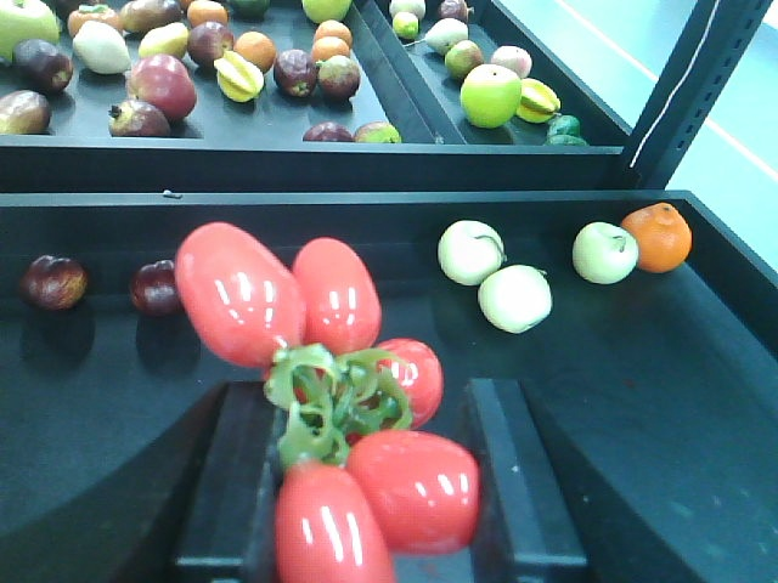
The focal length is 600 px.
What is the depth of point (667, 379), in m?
0.726
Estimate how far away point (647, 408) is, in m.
0.687
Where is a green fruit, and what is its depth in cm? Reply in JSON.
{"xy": [22, 27], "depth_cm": 94.2}
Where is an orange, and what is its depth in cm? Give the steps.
Pixel: (658, 225)
Edges: (647, 207), (672, 268)
Size in pixels = sqrt((672 - 647)^2 + (268 - 207)^2) = 66 px
Actual size ≈ 9.4 cm
Depth = focal length * actual size / size in pixels = 600 * 9.4 / 66 = 85.5 cm
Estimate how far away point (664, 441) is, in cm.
65.5
